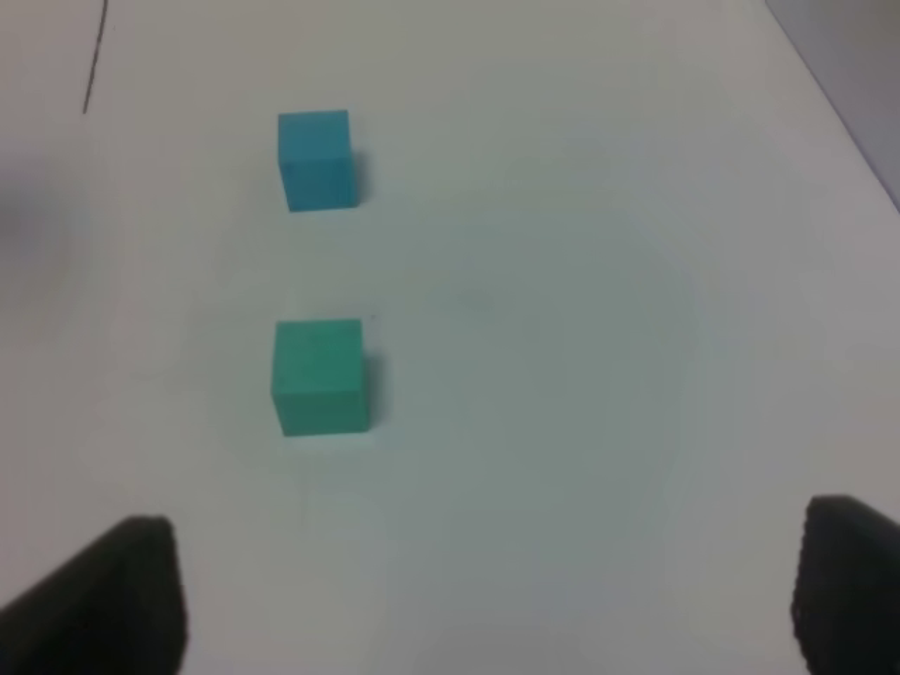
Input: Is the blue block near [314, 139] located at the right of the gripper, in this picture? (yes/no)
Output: No.
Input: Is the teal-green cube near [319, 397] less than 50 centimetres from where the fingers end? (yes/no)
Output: Yes.
